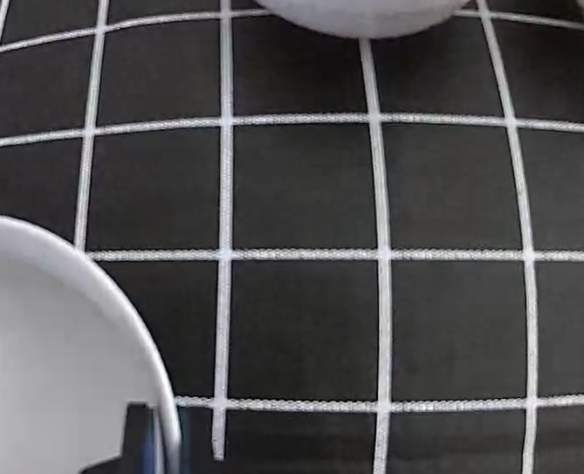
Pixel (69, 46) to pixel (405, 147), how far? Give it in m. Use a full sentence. As the crow flies, pixel (69, 46) to pixel (405, 147) is 0.135 metres.
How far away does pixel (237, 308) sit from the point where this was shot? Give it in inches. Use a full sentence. Along the camera's viewing axis, pixel (237, 308) is 6.5 inches out.
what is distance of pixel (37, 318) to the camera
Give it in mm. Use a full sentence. Pixel (37, 318) sits 143 millimetres from the camera.
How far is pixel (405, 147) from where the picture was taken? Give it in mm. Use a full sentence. Measured from the camera, pixel (405, 147) is 177 millimetres away.
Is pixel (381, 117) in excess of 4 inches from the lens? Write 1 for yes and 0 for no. 1
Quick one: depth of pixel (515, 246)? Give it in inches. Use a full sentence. From where the picture was taken, pixel (515, 246) is about 6.6 inches away.
